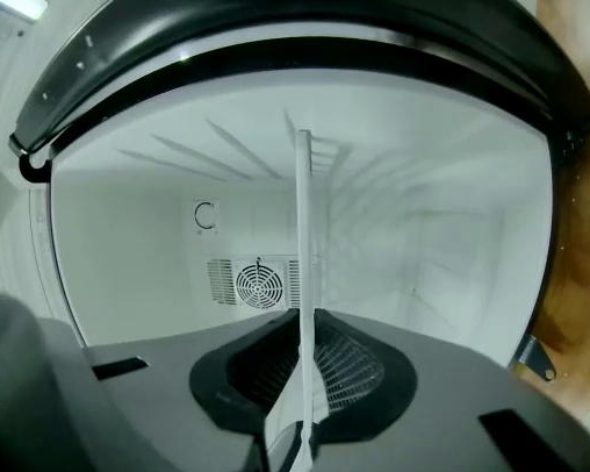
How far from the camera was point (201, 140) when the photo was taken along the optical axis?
105 mm

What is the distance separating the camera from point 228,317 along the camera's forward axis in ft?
1.016

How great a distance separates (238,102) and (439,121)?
0.386 feet

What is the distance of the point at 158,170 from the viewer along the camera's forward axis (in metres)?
0.142

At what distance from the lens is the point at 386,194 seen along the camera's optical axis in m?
0.242

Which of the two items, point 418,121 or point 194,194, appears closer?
point 418,121

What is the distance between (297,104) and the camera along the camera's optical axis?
0.075 metres

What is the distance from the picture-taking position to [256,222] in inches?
10.73

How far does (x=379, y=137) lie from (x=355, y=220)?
165 mm

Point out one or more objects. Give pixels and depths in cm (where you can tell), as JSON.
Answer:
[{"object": "shelf", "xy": [304, 252]}, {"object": "fan vent", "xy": [257, 281], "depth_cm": 28.6}]

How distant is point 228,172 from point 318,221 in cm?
14.6

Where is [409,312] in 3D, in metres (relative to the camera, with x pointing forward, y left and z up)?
(0.247, -0.186, -0.129)

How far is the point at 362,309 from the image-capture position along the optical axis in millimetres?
279

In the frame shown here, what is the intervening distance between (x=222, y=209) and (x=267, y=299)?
0.167 m

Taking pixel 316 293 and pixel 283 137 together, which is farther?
pixel 316 293

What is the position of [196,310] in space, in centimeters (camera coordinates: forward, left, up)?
(31.1, 19.2, -14.8)

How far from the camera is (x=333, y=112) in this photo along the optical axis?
81mm

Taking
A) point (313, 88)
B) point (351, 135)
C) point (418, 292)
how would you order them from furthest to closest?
point (418, 292) → point (351, 135) → point (313, 88)
